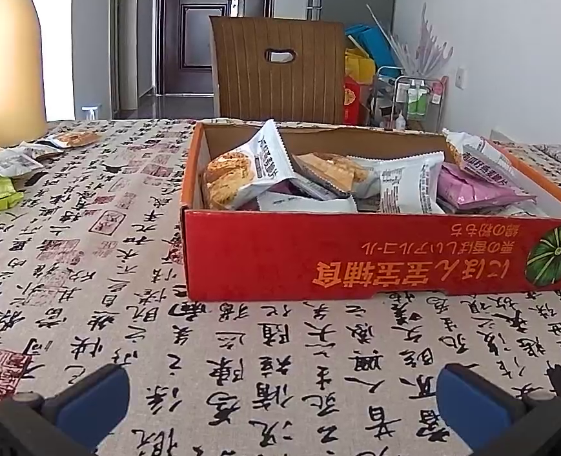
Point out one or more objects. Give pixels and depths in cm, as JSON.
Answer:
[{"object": "brown chair", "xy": [281, 75], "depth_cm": 127.1}, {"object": "shallow red cardboard box", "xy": [384, 256], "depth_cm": 31.7}, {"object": "tall yellow thermos flask", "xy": [0, 43], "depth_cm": 56.4}]

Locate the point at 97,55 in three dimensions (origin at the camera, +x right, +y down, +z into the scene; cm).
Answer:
(-123.5, -118.0, 296.8)

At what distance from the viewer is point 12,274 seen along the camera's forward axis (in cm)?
33.4

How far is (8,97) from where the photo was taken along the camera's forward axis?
601 mm

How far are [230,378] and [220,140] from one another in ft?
0.966

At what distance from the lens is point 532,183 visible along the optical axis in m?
0.418

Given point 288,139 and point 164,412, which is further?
point 288,139

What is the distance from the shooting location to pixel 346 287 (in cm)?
32.7

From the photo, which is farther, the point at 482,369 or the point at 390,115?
the point at 390,115

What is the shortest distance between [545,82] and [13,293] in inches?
58.94

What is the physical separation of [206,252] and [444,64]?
2128 millimetres

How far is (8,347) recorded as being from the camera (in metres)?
0.260

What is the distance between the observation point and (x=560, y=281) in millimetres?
351

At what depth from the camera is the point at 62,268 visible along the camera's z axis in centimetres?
34.8

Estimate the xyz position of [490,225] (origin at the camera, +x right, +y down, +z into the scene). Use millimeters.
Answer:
(146, -3, 314)

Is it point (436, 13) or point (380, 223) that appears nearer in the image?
point (380, 223)

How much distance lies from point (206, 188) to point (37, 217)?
0.625 feet

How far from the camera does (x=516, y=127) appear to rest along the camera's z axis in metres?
1.475
